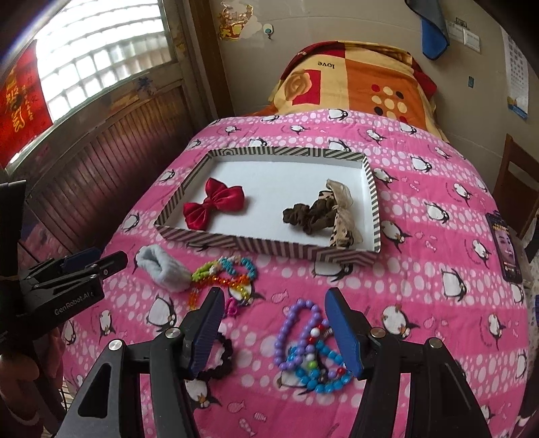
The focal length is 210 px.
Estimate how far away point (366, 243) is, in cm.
26.2
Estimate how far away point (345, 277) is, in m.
0.24
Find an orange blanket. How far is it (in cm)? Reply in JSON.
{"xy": [371, 78], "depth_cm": 44.2}
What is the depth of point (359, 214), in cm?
29.8
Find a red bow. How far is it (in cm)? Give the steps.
Pixel: (221, 198)
Endpoints: (184, 216), (239, 186)
Size in pixels = √((239 - 184)² + (216 - 186)²) = 63 px
Actual size ≈ 10.5 cm
Depth = focal length · actual size / size in pixels = 210 · 10.5 / 63 = 35.0 cm
